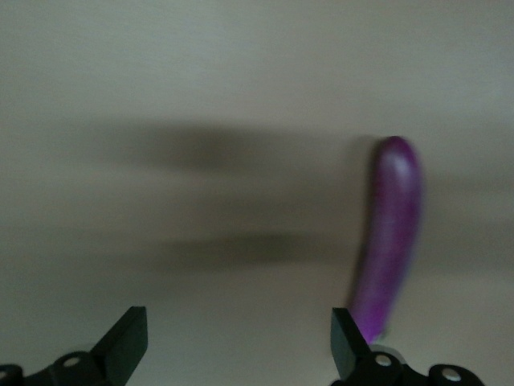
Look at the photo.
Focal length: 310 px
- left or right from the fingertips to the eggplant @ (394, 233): right
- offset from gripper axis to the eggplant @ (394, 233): right: 12.4 cm, then up: 2.2 cm
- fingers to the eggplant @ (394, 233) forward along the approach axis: 9.9 cm
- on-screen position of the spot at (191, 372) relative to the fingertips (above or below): below
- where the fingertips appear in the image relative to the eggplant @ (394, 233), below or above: below
